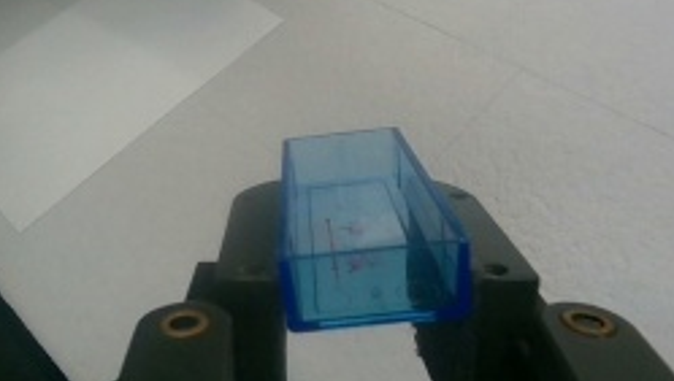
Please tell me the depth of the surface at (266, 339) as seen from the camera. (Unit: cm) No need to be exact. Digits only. 8
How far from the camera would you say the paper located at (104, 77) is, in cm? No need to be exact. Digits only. 27
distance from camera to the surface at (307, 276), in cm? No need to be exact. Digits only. 8
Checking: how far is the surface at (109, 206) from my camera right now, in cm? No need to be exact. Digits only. 22
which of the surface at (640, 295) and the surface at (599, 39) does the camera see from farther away surface at (599, 39)
